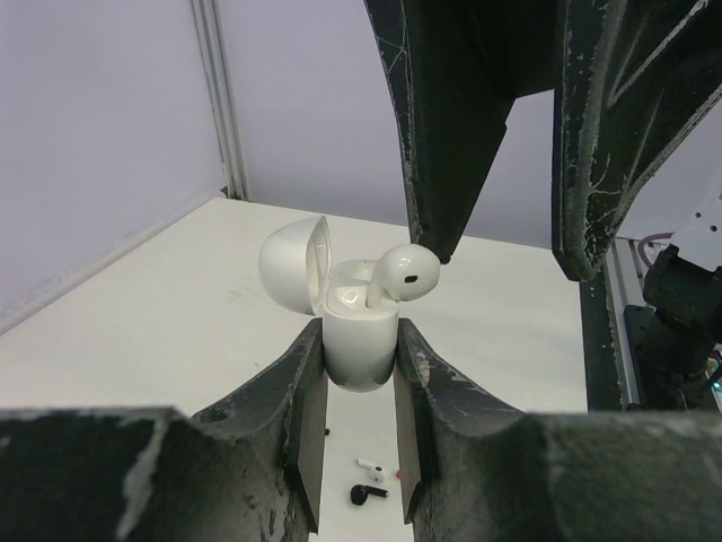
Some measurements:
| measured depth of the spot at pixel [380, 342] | 0.112 metres |
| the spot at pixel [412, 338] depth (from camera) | 0.122 metres |
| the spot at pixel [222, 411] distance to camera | 0.077 metres |
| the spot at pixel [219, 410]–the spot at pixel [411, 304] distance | 0.535 metres |
